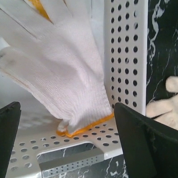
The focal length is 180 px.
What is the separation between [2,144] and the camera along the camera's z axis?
0.105 meters

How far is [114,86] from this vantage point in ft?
0.913

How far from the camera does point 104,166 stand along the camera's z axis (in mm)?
337

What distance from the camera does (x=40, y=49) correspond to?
0.205 m

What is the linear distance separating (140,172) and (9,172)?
14.3cm

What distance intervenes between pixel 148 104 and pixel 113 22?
6.99 inches

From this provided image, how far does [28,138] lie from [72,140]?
6.2 centimetres

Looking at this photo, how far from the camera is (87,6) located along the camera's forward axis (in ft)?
0.805

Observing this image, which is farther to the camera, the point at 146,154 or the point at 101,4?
the point at 101,4

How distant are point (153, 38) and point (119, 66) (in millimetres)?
125

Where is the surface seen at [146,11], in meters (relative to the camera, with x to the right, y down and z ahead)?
(0.070, -0.095, 0.218)

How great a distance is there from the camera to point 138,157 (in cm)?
10.5

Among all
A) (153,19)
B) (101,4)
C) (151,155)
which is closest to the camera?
(151,155)

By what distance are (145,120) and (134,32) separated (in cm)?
16.0

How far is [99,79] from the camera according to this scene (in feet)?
0.829

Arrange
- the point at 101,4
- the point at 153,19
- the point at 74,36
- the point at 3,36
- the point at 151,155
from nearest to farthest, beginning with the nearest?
the point at 151,155 → the point at 3,36 → the point at 74,36 → the point at 101,4 → the point at 153,19

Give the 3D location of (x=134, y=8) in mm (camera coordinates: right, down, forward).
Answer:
(58, -105, 232)

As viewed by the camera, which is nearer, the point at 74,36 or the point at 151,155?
the point at 151,155

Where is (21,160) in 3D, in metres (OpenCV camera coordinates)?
(-0.078, 0.084, 0.197)

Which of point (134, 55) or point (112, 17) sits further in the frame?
point (112, 17)

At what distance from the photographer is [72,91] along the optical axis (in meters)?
0.213

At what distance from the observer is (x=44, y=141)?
0.234 metres

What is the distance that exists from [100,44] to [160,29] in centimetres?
14.3
